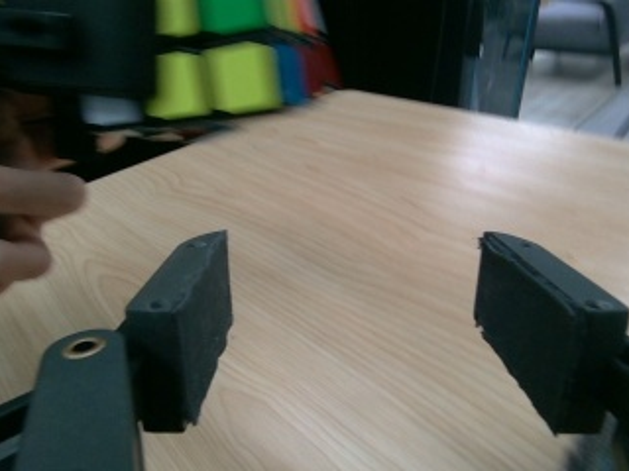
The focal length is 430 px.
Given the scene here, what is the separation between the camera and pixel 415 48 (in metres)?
1.29

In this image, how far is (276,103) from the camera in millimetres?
109

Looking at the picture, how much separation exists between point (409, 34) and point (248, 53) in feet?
4.35

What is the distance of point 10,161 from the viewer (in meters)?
0.17

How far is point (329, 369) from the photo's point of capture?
8.97 inches

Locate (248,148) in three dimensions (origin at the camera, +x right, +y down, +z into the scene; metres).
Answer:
(-0.078, -0.104, 0.508)

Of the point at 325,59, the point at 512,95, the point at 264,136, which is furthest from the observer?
the point at 512,95

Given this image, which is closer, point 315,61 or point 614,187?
point 315,61

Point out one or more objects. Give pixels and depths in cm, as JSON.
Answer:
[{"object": "cube", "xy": [217, 59], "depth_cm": 10.6}]

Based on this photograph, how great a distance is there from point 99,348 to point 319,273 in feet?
0.77

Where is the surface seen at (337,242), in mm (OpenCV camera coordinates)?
(17, 5, 328)

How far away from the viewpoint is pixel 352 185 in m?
0.41

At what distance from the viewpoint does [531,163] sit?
41.2 cm

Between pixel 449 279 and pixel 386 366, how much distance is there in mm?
84

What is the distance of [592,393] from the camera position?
70 mm

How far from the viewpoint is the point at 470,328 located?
0.800ft

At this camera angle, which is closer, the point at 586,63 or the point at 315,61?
the point at 315,61

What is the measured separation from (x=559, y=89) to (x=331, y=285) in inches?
108.30
